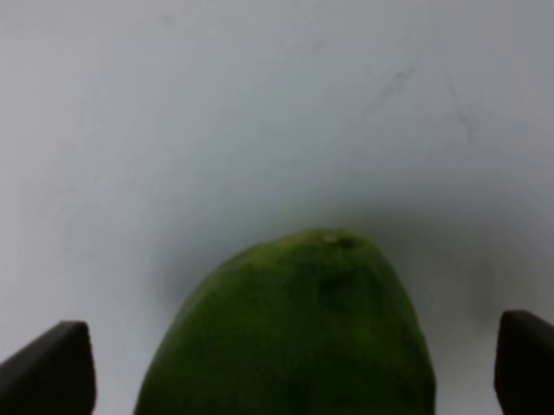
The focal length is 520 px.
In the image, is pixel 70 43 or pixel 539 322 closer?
pixel 539 322

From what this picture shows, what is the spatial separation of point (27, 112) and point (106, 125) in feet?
0.07

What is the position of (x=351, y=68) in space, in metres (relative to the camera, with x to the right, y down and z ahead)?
(0.019, -0.035, 0.130)

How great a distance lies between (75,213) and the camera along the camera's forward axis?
0.476 feet

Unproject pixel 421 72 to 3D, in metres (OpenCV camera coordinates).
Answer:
(0.036, -0.034, 0.128)

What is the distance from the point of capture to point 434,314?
0.453ft

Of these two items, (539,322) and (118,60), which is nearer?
(539,322)

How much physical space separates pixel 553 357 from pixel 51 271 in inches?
4.98

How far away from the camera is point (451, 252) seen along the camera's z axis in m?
0.13

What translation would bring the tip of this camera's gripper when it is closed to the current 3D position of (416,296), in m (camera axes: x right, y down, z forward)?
(0.033, -0.008, 0.018)

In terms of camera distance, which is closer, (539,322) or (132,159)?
(539,322)

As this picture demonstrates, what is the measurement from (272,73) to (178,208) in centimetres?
4.4

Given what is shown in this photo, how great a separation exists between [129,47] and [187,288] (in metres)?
0.07

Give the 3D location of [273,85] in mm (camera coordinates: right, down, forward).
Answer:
(-1, -32, 133)

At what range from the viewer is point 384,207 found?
133 millimetres

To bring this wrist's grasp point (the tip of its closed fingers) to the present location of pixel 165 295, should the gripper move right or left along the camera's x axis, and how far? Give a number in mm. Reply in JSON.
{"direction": "left", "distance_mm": 35}

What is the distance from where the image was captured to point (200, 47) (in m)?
0.13

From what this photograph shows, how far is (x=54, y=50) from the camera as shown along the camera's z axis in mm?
138

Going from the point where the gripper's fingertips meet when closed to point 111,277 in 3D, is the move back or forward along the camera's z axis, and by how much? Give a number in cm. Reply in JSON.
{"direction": "forward", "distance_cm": 2.7}

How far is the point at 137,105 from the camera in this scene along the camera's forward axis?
138 millimetres

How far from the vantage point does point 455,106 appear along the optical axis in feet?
0.42

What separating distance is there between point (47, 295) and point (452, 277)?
11.2 centimetres

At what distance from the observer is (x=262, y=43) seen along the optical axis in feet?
0.43

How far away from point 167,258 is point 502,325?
85mm

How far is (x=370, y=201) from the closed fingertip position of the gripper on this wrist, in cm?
4.1
